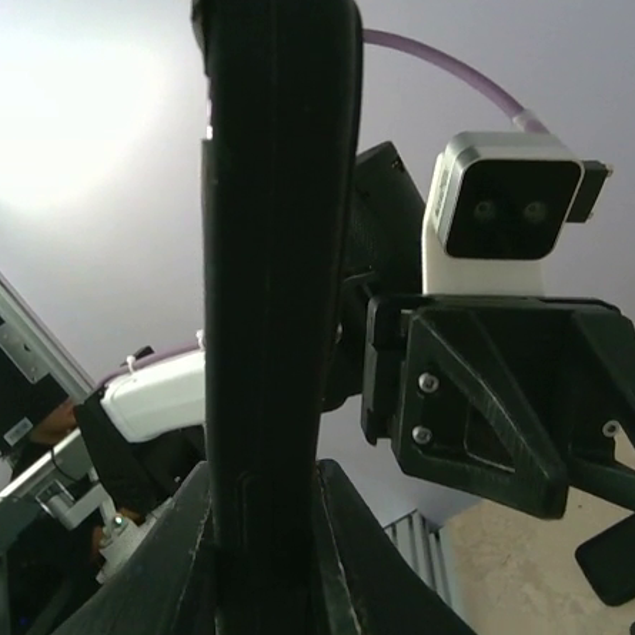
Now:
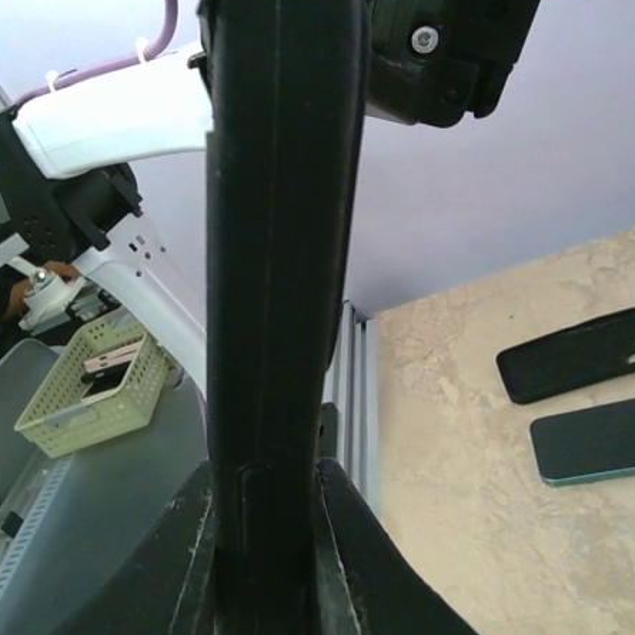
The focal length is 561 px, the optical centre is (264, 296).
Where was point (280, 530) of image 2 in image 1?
on the gripper
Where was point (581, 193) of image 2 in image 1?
hidden
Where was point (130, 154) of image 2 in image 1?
[189, 421]
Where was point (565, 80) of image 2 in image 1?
[559, 278]
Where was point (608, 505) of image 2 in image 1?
out of view
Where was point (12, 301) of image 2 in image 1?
[88, 554]
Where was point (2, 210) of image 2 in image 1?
[79, 468]
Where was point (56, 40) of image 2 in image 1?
[121, 319]
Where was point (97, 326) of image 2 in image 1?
hidden
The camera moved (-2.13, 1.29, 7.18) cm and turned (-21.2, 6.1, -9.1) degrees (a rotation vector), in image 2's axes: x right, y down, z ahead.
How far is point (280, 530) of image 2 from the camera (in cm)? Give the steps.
In image 1: it moves with the camera, so can't triangulate
Depth ≈ 6.9 cm
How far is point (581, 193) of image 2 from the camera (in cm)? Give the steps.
In image 1: hidden, so can't triangulate
Depth ≈ 69.8 cm
